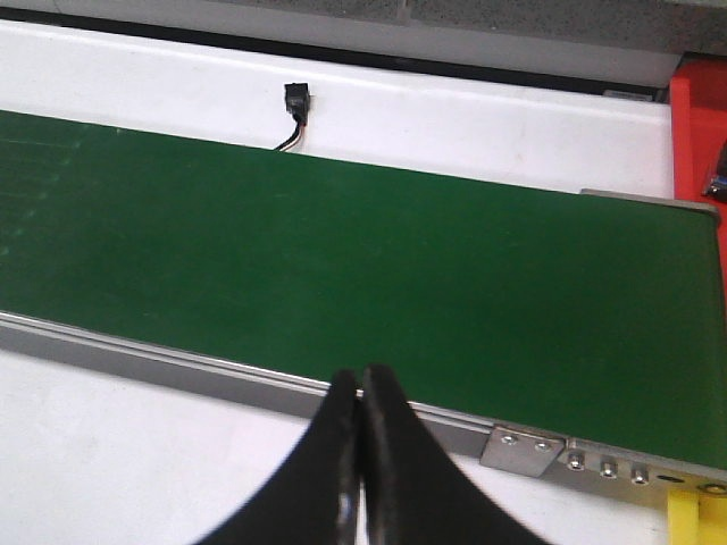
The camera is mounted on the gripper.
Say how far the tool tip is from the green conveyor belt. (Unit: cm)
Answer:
20.6 centimeters.
